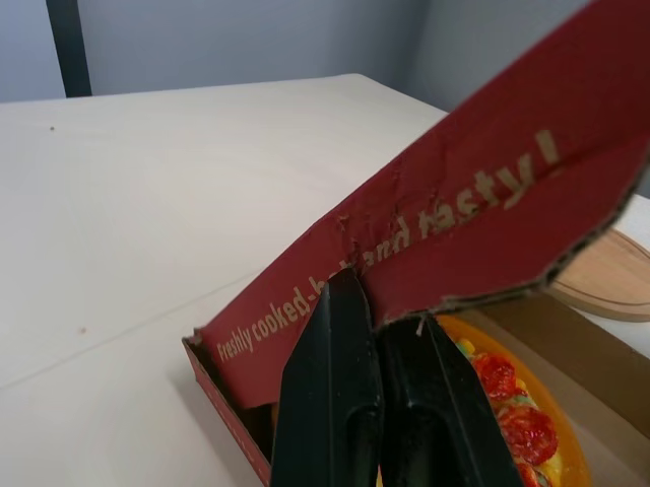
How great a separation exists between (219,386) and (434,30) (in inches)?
37.68

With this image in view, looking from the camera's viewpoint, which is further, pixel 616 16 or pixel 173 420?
pixel 173 420

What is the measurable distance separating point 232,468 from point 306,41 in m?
0.91

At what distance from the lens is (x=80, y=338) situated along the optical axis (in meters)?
0.24

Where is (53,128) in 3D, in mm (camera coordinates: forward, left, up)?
(431, 290, 124)

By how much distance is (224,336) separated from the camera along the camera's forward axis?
16.4cm

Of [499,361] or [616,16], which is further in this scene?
[499,361]

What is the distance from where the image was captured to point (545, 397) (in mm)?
235

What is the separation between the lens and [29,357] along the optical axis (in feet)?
0.72

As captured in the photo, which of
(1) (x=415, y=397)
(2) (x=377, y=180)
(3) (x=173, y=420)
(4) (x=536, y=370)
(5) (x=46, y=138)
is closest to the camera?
(1) (x=415, y=397)

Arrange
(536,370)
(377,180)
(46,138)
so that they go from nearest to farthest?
(377,180)
(536,370)
(46,138)

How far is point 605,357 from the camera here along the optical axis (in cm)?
27.2

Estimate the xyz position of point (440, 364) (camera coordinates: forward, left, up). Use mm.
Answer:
(66, -19, -20)

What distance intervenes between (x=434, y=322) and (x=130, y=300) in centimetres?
24.3

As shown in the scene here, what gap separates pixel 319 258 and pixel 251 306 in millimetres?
45

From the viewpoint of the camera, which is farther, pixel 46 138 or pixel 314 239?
pixel 46 138

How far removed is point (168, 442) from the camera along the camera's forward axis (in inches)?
7.80

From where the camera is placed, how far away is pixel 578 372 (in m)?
0.28

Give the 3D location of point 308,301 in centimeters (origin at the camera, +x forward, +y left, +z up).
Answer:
(11.5, 0.4, -1.7)

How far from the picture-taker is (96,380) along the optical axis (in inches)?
8.57

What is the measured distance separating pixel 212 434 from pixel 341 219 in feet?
0.53

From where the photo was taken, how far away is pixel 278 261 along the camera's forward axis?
0.408 ft
